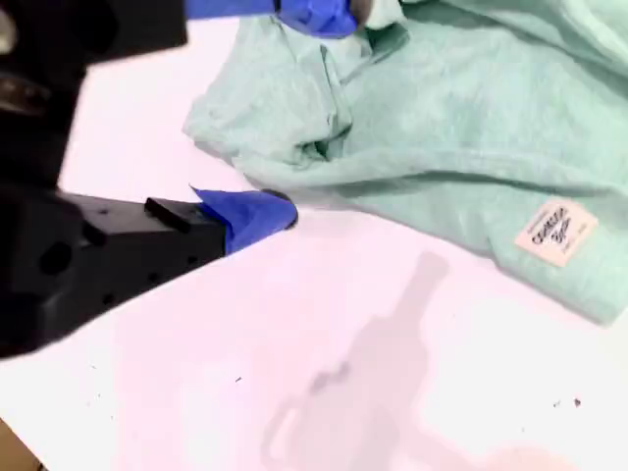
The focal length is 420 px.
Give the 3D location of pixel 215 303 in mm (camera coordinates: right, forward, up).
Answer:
(-78, 276, -55)

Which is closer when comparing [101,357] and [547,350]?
[547,350]

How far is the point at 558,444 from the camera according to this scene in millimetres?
166

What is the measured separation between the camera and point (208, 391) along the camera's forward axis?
0.28 m

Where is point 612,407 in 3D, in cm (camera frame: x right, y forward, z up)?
(10.0, 15.7, -7.2)

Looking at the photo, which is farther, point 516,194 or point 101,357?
point 101,357

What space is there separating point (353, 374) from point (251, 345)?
72mm

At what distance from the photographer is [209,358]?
10.87 inches

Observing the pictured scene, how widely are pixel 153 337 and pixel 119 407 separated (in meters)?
0.07

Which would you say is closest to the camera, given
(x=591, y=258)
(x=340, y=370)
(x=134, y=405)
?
(x=591, y=258)

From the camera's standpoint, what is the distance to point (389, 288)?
208mm

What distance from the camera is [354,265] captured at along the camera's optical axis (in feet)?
0.72

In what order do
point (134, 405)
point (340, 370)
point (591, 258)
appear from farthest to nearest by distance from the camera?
point (134, 405) → point (340, 370) → point (591, 258)

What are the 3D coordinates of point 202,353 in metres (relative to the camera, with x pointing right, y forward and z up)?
(-0.088, 0.280, -0.092)

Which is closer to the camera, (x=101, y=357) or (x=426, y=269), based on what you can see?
(x=426, y=269)

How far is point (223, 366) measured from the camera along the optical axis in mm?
269

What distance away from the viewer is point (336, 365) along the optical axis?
0.22 metres

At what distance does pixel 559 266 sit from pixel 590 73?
83 millimetres

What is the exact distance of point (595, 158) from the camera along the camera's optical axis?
16.2cm

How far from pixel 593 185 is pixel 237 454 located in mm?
247

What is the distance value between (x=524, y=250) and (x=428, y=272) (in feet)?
0.14

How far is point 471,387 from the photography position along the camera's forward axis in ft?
0.61
